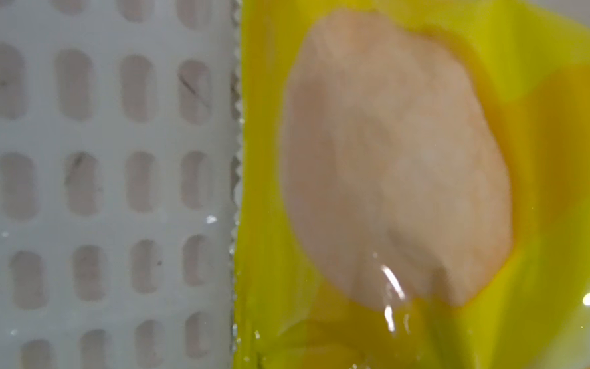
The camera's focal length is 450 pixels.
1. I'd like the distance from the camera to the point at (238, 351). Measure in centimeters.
9.1 cm
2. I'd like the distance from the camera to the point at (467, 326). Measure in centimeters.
7.6 cm
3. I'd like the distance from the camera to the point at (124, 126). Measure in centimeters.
8.3 cm
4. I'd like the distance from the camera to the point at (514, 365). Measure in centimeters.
7.6 cm
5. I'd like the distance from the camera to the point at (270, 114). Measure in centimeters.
8.4 cm
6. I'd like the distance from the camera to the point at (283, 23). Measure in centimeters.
8.1 cm
